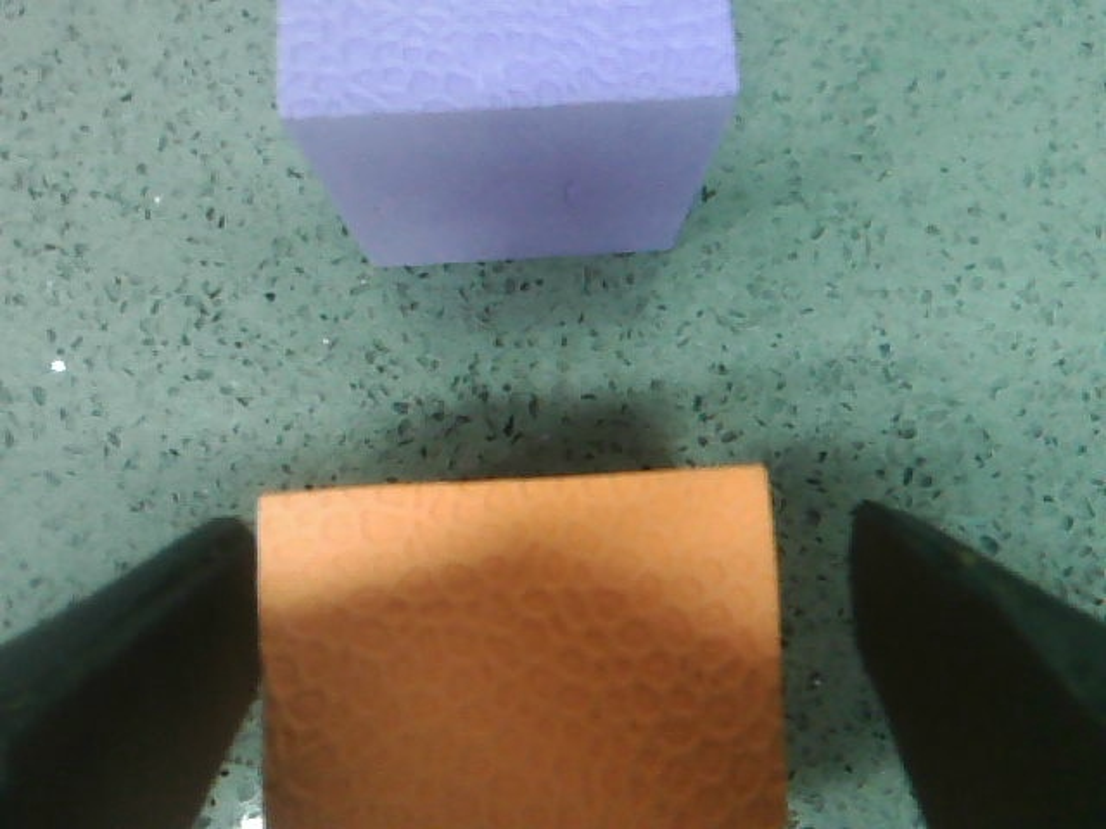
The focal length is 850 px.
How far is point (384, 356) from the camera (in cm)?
16.3
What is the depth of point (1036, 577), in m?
0.15
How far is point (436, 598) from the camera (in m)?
0.09
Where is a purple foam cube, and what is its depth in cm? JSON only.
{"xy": [510, 123], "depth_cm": 11.2}
